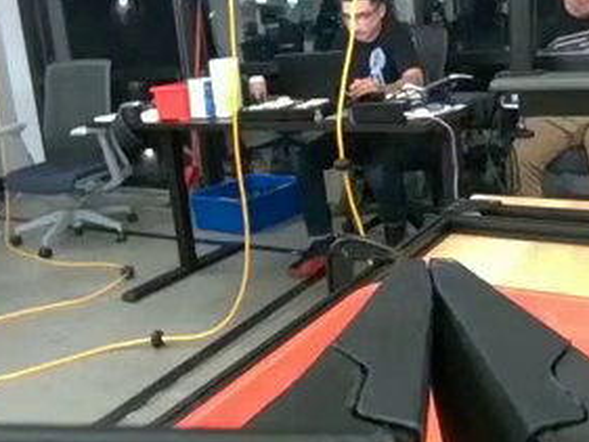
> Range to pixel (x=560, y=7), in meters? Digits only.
1.20
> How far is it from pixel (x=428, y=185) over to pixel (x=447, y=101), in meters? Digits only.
0.73
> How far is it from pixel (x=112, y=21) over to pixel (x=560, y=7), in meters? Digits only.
4.02
